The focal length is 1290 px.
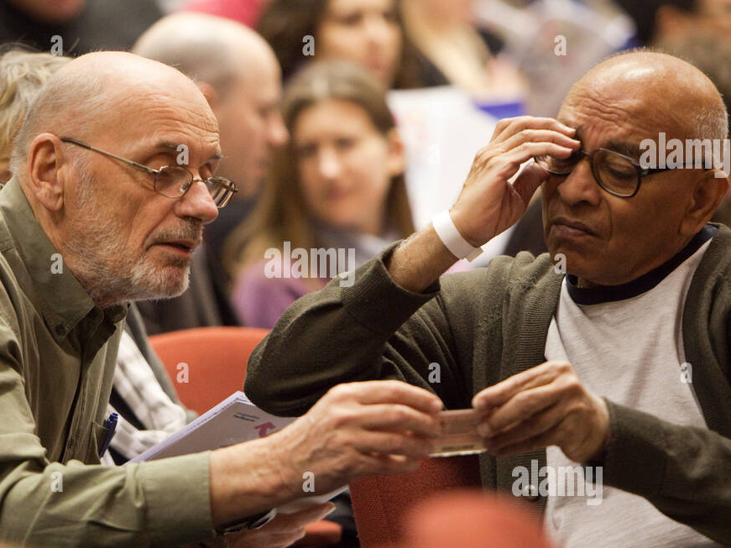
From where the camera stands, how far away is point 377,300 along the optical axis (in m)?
2.34

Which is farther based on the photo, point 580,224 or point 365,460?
point 580,224

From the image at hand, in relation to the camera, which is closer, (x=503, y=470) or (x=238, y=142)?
(x=503, y=470)

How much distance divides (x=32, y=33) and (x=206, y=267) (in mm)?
1742

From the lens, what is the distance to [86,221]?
2.25 metres

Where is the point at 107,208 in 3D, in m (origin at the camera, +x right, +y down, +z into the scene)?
(-0.45, -0.12, 2.26)

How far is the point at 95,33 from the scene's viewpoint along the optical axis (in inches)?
213

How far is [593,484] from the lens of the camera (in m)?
2.34

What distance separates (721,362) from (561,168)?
0.45 meters

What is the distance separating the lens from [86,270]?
2245mm

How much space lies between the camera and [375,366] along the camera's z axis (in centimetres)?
243

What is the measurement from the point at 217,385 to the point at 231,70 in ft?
5.00

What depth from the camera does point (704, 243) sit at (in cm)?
246

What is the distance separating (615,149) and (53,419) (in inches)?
43.8

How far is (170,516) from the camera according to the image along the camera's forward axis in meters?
1.84

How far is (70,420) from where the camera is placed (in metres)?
2.30

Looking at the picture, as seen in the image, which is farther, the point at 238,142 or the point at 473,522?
the point at 238,142

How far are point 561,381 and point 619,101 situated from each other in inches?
25.3

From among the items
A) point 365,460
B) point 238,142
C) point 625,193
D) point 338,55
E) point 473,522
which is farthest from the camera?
point 338,55

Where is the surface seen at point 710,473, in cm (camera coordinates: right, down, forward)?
(55, 32, 208)

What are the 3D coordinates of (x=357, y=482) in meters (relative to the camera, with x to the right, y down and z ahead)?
(-0.01, 0.40, 2.45)

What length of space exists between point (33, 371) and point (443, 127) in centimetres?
320

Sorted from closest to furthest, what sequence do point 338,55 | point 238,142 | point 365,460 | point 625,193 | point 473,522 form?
point 473,522, point 365,460, point 625,193, point 238,142, point 338,55
